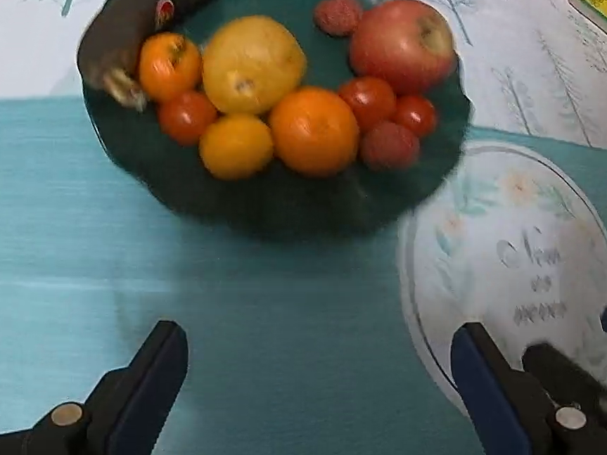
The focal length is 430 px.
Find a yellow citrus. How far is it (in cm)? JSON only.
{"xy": [253, 65], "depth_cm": 20.3}
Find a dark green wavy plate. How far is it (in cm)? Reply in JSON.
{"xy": [274, 198], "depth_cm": 21.7}
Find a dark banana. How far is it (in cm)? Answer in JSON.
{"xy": [148, 19], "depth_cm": 21.3}
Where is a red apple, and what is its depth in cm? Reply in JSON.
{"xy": [401, 42], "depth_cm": 23.0}
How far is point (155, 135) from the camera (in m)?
0.213
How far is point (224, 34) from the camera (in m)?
0.205
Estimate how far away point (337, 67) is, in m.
0.275
